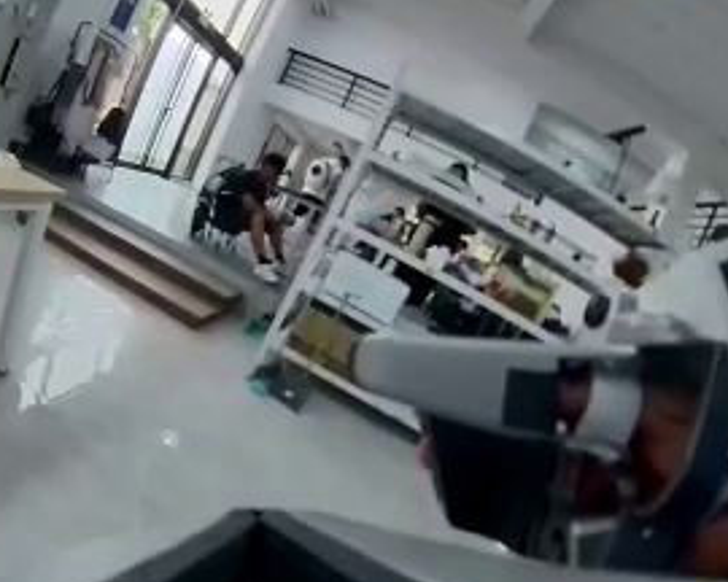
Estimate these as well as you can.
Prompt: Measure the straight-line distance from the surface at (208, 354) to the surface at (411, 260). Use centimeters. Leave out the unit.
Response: 126

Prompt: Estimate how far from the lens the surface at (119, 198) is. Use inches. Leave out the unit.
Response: 142

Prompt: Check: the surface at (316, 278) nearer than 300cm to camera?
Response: yes

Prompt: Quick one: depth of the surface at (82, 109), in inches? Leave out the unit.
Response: 127

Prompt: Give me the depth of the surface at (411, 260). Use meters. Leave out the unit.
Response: 2.34

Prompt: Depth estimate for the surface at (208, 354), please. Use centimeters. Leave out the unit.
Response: 217

